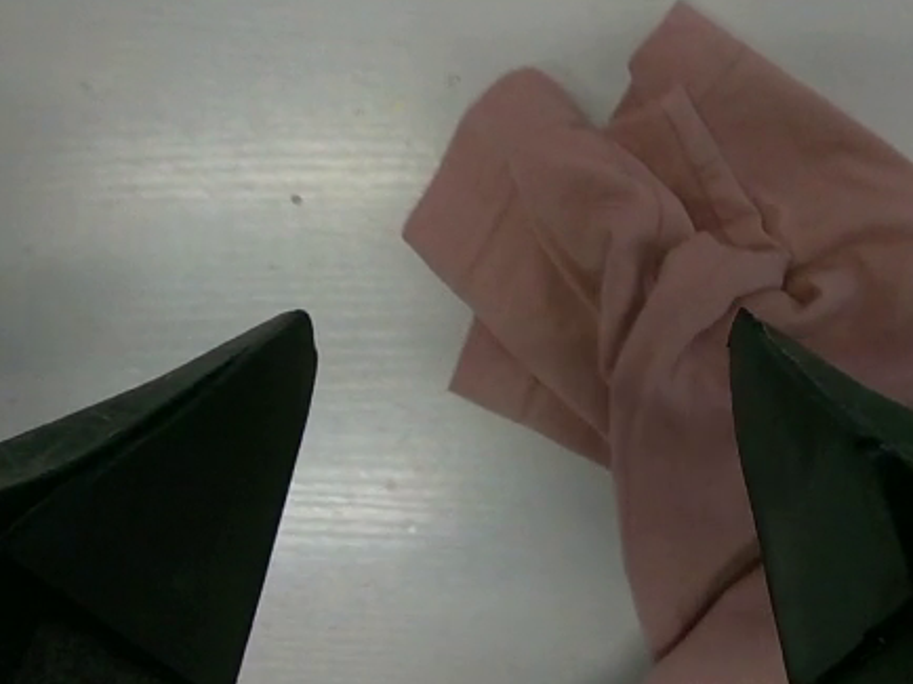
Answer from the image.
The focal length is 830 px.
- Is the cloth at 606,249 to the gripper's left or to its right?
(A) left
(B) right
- (B)
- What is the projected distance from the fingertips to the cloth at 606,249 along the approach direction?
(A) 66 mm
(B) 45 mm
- (A)
